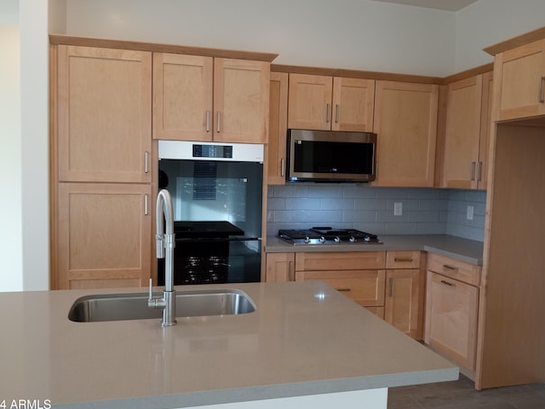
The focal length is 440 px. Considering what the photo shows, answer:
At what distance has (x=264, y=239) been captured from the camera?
319cm

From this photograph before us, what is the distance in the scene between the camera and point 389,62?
398cm

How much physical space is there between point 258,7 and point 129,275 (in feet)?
7.72

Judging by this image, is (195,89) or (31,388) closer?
(31,388)

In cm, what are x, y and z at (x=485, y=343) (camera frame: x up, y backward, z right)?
(-91, -292, 140)

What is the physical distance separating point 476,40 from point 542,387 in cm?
278

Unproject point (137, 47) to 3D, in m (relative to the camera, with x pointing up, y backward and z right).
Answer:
(1.02, -2.89, -0.88)

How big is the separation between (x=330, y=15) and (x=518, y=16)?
1.45m

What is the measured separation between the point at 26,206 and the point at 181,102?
1183mm

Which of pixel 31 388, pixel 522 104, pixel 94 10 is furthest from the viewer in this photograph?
pixel 94 10

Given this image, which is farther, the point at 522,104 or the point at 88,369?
the point at 522,104

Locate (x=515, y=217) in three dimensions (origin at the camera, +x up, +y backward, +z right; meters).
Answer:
(-0.09, -2.93, 1.60)

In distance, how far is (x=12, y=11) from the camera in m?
2.98

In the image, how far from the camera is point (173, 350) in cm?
124

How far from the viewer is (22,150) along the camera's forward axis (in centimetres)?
272

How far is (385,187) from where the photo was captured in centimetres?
398

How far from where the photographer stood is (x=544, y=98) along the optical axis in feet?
8.03

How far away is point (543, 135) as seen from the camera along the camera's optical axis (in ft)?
9.70

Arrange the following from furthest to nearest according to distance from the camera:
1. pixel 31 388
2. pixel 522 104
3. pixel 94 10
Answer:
pixel 94 10
pixel 522 104
pixel 31 388

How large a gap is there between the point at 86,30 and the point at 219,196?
5.35 ft

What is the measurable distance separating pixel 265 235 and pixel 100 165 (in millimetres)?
1218

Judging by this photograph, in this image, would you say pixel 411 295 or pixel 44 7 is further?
pixel 411 295

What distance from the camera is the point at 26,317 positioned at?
1471 mm
